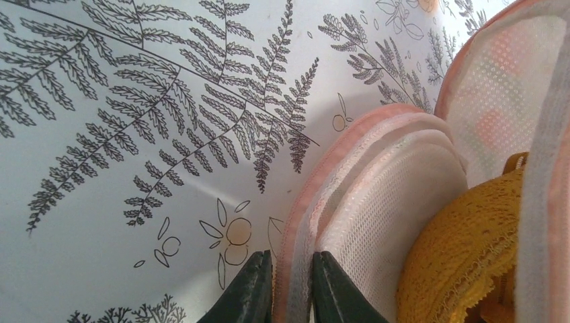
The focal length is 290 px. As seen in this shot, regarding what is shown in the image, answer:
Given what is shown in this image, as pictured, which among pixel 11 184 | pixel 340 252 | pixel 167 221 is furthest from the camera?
pixel 340 252

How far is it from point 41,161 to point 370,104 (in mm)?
133

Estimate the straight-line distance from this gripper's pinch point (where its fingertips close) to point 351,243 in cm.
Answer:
3.0

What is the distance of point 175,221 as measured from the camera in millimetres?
91

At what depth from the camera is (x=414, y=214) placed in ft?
0.451

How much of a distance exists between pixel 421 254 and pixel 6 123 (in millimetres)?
150

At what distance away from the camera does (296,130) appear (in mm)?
120

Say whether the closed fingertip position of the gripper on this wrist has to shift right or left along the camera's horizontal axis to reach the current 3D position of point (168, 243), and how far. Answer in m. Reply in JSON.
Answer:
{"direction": "left", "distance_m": 0.038}

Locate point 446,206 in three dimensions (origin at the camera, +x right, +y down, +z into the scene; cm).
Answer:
(7.8, 2.3, 14.1)

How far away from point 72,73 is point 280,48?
6.8 cm

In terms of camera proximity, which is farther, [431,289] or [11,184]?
[431,289]

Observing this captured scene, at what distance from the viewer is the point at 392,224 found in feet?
0.423

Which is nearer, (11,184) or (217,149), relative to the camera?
(11,184)

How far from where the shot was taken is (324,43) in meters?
0.126

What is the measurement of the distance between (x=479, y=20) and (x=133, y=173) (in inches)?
10.81

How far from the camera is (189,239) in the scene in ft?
0.309

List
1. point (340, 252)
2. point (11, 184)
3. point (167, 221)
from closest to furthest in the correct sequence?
point (11, 184)
point (167, 221)
point (340, 252)

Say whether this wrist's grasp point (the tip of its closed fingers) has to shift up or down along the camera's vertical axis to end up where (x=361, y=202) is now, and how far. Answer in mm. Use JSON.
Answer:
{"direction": "up", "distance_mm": 18}

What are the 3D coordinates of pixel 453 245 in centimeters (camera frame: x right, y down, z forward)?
(6.9, 3.5, 11.9)

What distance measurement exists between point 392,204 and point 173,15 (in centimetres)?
10.9

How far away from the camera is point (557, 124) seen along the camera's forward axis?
0.082 metres

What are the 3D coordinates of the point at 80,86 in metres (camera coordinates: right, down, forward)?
(-0.052, -0.019, 0.073)

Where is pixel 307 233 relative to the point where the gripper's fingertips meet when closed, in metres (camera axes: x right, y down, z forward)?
(0.005, -0.010, 0.001)

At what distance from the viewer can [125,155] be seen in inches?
3.19

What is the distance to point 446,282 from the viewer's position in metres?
0.114

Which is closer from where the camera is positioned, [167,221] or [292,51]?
[167,221]

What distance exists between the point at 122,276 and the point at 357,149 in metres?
0.089
